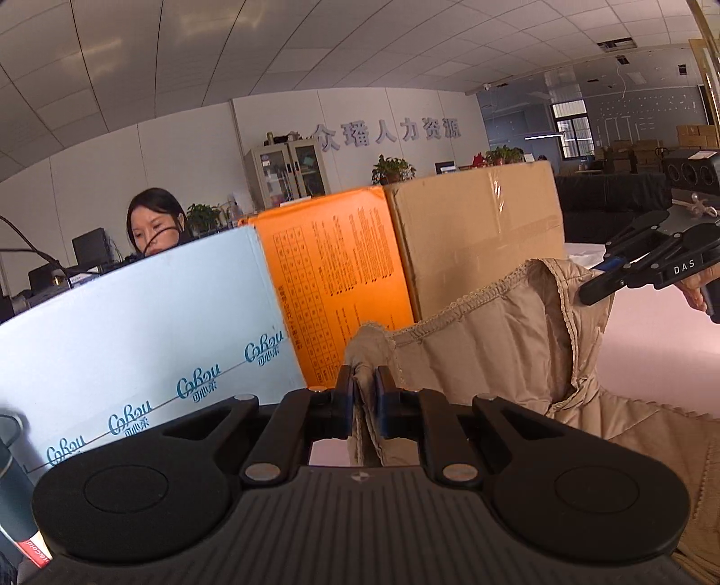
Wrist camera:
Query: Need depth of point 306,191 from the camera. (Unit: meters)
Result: Approximately 3.875 meters.
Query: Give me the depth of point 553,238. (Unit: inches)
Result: The depth is 24.6 inches.
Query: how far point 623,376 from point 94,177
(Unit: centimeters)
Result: My estimate is 431.5 centimeters.
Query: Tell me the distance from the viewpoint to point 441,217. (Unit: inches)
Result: Maybe 19.5 inches.
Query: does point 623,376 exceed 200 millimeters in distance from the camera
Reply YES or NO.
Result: YES.
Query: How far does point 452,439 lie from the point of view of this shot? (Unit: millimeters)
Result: It's about 72 millimeters away.
